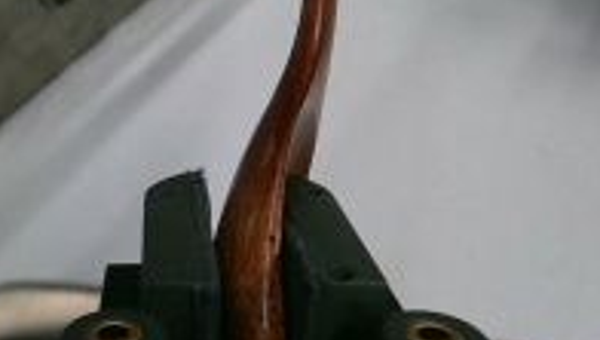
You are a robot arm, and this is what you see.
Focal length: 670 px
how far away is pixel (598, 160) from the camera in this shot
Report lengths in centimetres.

I'd estimate 26.0 cm.

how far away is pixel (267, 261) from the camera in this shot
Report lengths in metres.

Around 0.087 m.

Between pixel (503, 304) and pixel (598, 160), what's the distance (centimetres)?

It comes to 8.1 cm.

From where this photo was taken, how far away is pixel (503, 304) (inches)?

Looks like 8.2 in.

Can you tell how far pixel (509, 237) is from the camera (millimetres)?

It's roughly 226 mm from the lens.

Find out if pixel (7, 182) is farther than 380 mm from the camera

No

